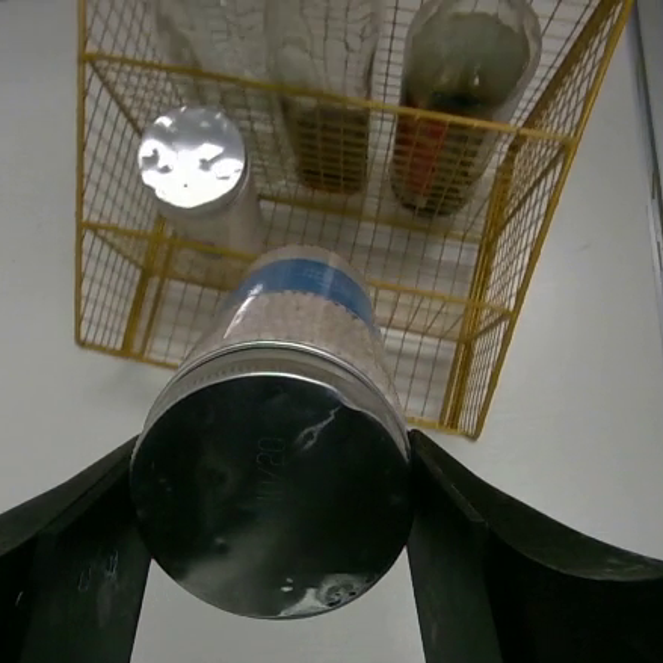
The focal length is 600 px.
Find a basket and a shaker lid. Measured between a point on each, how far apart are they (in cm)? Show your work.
Basket: at (447, 278), depth ≈ 47.9 cm
Shaker lid: at (194, 147), depth ≈ 30.9 cm
Offset across the image ≈ 17.8 cm
Depth offset = 47.9 − 30.9 = 17.0 cm
Total distance = √(offset across the image² + depth offset²) = √(17.8² + 17.0²) = 24.6 cm
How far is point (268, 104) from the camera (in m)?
0.319
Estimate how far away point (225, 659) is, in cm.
47.2
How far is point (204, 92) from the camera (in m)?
0.315
